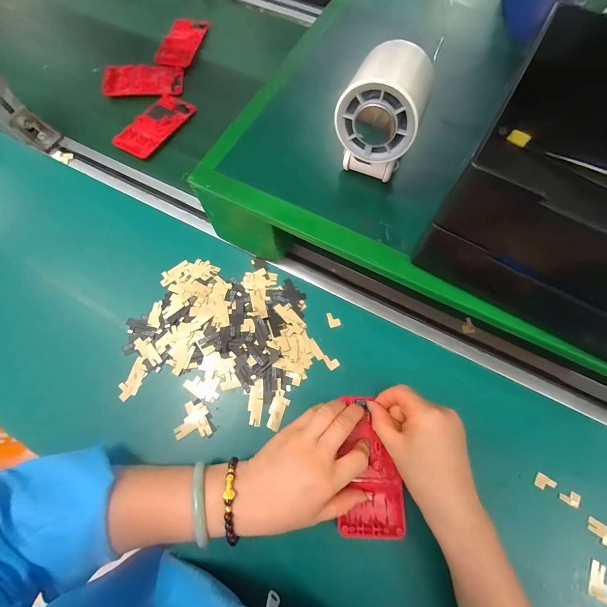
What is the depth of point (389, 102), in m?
0.215
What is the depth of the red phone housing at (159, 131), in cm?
45.0
